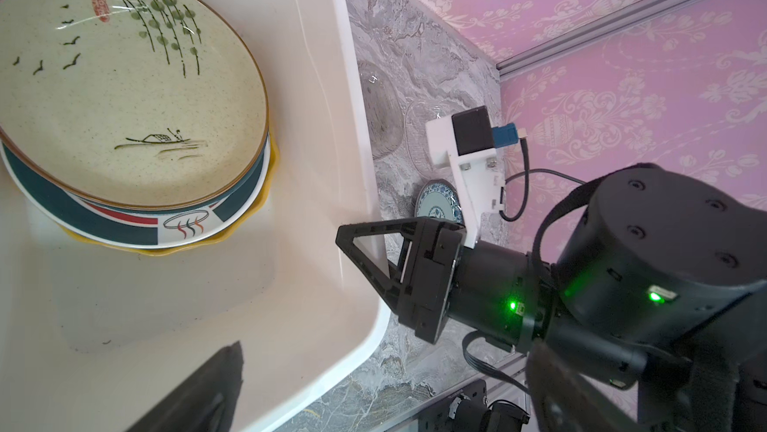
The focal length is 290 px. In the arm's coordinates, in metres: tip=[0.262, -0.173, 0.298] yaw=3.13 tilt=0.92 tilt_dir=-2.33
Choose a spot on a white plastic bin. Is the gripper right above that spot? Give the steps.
White plastic bin: pixel (95, 324)
Going straight down, the gripper lands at: (193, 280)
Error right in the picture ~ -0.069 m
Error up in the picture ~ -0.029 m
Picture right, in the arm's axes = (cos(yaw), sin(yaw)) = (cos(3.13), sin(3.13)) = (-1.000, 0.012)
Picture up, in the arm's axes = (-sin(yaw), cos(yaw)) = (-0.012, -1.000)
Move = error right * picture right + error up * picture up = -0.069 * (-1.000, 0.012) + (-0.029) * (-0.012, -1.000) = (0.069, 0.028) m
New position = tip + move = (0.262, -0.173) + (0.069, 0.028) = (0.331, -0.145) m
Distance to move = sqrt(0.069**2 + 0.028**2) = 0.074 m
Lined up (within 0.02 m)? 0.074 >= 0.02, so no
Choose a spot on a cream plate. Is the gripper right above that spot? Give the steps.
Cream plate: pixel (121, 88)
Going straight down, the gripper lands at: (193, 280)
Error right in the picture ~ -0.072 m
Error up in the picture ~ 0.147 m
Picture right, in the arm's axes = (cos(yaw), sin(yaw)) = (cos(3.13), sin(3.13)) = (-1.000, 0.012)
Picture up, in the arm's axes = (-sin(yaw), cos(yaw)) = (-0.012, -1.000)
Move = error right * picture right + error up * picture up = -0.072 * (-1.000, 0.012) + 0.147 * (-0.012, -1.000) = (0.070, -0.148) m
New position = tip + move = (0.262, -0.173) + (0.070, -0.148) = (0.332, -0.321) m
Distance to move = sqrt(0.070**2 + (-0.148)**2) = 0.164 m
Lined up (within 0.02 m)? 0.164 >= 0.02, so no
